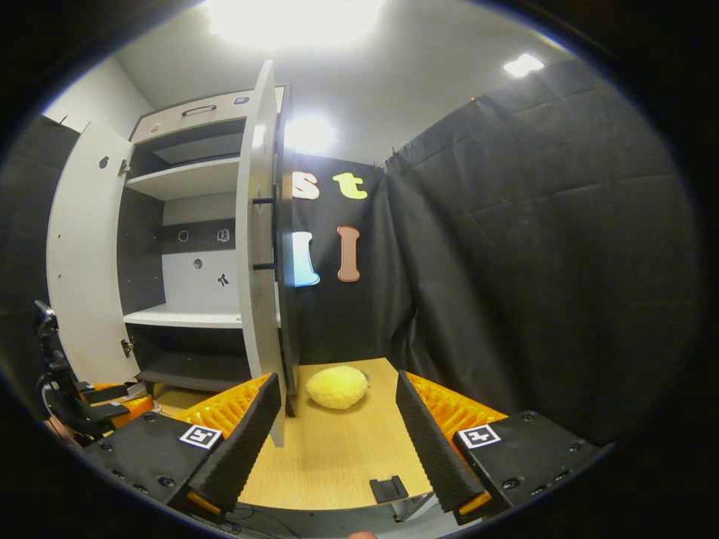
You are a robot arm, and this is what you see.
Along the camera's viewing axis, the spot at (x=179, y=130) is 44.0 centimetres out.
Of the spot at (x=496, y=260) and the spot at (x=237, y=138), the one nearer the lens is the spot at (x=237, y=138).
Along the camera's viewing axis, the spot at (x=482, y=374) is 78.1 centimetres out.
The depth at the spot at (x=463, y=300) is 92.8 centimetres.
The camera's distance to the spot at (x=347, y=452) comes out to 40.8 centimetres.
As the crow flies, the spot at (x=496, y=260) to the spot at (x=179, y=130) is 118.7 centimetres.
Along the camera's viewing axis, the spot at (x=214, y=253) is 73.5 centimetres out.
